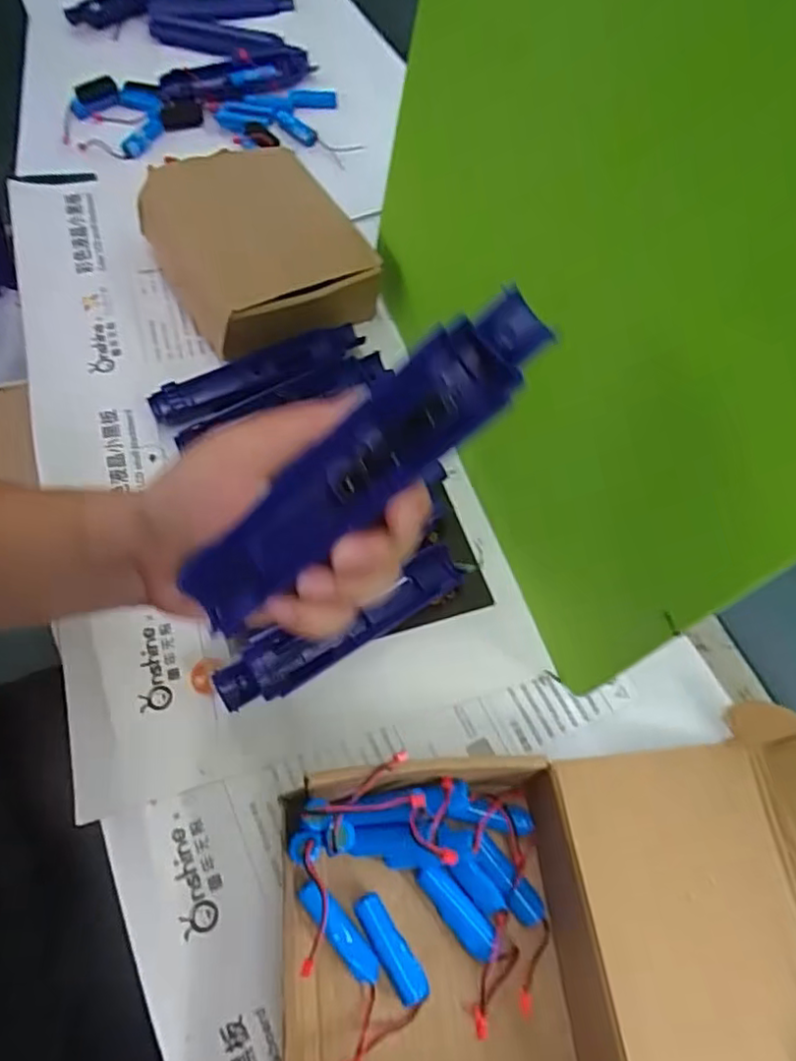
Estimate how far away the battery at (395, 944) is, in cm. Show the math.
Endpoints: (363, 895), (422, 1004)
Real span ≈ 6.3 cm
Span in the image = sqrt((422 - 363)^2 + (1004 - 895)^2) = 124 px
Focal length ≈ 630 px
Depth = focal length * real span / span in the image = 630 * 6.3 / 124 = 32.0 cm
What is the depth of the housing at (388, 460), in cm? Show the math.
Endpoints: (202, 607), (534, 312)
Real span ≈ 17.1 cm
Span in the image = sqrt((534 - 202)^2 + (607 - 312)^2) = 444 px
Depth = focal length * real span / span in the image = 630 * 17.1 / 444 = 24.3 cm
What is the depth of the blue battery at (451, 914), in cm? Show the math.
Endpoints: (420, 868), (491, 958)
Real span ≈ 6.0 cm
Span in the image = sqrt((491 - 420)^2 + (958 - 868)^2) = 115 px
Depth = focal length * real span / span in the image = 630 * 6.0 / 115 = 32.9 cm
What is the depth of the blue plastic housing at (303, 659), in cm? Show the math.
Endpoints: (216, 693), (462, 567)
Real span ≈ 17.3 cm
Span in the image = sqrt((462 - 216)^2 + (693 - 567)^2) = 276 px
Depth = focal length * real span / span in the image = 630 * 17.3 / 276 = 39.5 cm
